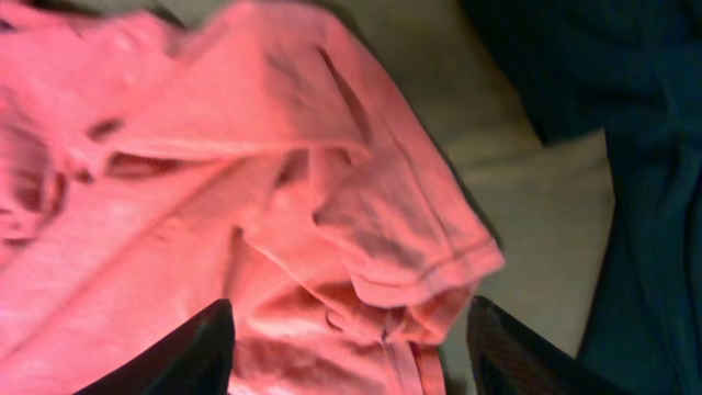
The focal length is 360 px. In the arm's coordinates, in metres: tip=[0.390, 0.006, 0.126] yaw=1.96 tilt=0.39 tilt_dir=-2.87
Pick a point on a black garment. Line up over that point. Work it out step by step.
Black garment: at (598, 58)
Spot straight below the gripper: (338, 250)
Gap right in the picture ~ 0.155 m
Gap up in the picture ~ 0.115 m
Picture right, in the arm's axes = (cos(yaw), sin(yaw)) = (cos(1.96), sin(1.96)) = (-0.379, 0.925)
Picture up, in the arm's axes = (-sin(yaw), cos(yaw)) = (-0.925, -0.379)
Move = gap right * picture right + gap up * picture up = 0.155 * (-0.379, 0.925) + 0.115 * (-0.925, -0.379) = (-0.165, 0.100) m
Goal = tip + move = (0.390, 0.006) + (-0.165, 0.100) = (0.225, 0.106) m
Distance to move = sqrt((-0.165)**2 + 0.100**2) = 0.193 m
Lined up before the move (within 0.02 m)? 0.193 >= 0.02, so no
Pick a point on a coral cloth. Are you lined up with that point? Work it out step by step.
Coral cloth: at (225, 170)
Spot straight below the gripper: (338, 250)
Gap right in the picture ~ -0.064 m
Gap up in the picture ~ 0.045 m
Picture right, in the arm's axes = (cos(yaw), sin(yaw)) = (cos(1.96), sin(1.96)) = (-0.379, 0.925)
Picture up, in the arm's axes = (-sin(yaw), cos(yaw)) = (-0.925, -0.379)
Move = gap right * picture right + gap up * picture up = -0.064 * (-0.379, 0.925) + 0.045 * (-0.925, -0.379) = (-0.017, -0.076) m
Goal = tip + move = (0.390, 0.006) + (-0.017, -0.076) = (0.373, -0.070) m
Distance to move = sqrt((-0.017)**2 + (-0.076)**2) = 0.078 m
Lined up (within 0.02 m)? 0.078 >= 0.02, so no
